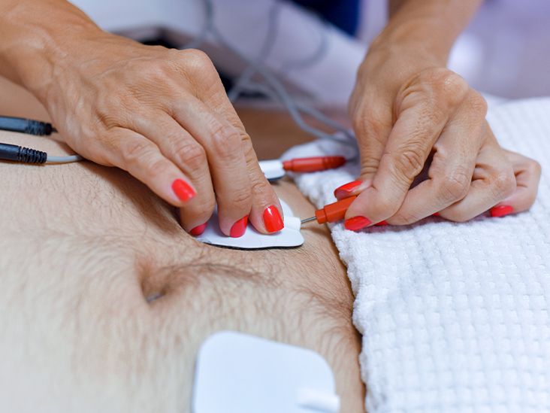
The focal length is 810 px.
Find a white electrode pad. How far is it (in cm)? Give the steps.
Location: (255, 236)
Opposite edges: (196, 238), (299, 232)
Size in pixels = sqrt((299 - 196)^2 + (238 - 232)^2) = 103 px
Real size: about 5.0 cm
Depth = focal length * real size / size in pixels = 810 * 5.0 / 103 = 39.3 cm
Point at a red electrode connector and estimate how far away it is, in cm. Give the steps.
Location: (313, 164)
Opposite edges: (282, 166), (345, 161)
Size in pixels = sqrt((345 - 282)^2 + (166 - 161)^2) = 63 px
Real size: about 3.6 cm
Depth = focal length * real size / size in pixels = 810 * 3.6 / 63 = 46.3 cm
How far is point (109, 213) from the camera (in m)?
0.376
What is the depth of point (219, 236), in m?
0.393
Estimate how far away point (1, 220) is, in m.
0.350
